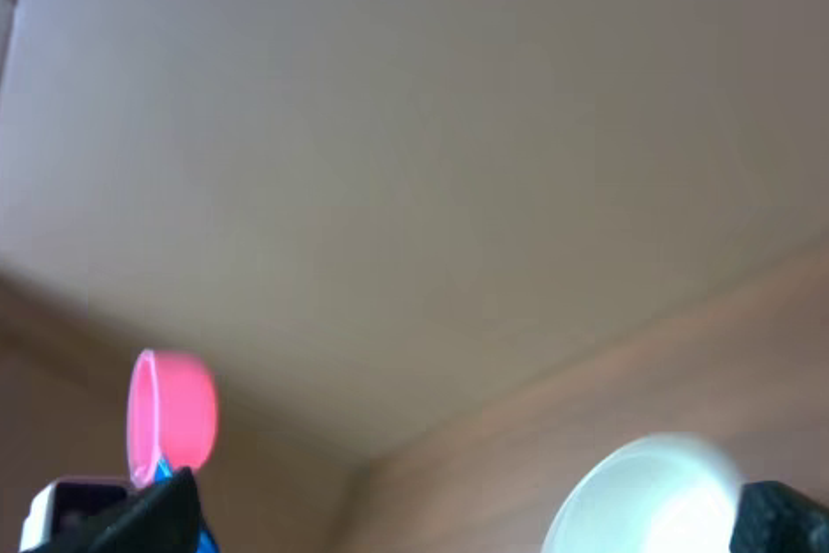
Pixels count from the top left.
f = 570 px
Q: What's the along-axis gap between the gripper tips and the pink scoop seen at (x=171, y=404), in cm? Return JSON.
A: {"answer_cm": 17.5}
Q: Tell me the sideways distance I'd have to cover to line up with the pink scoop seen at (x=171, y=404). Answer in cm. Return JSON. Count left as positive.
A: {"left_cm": 16.1}
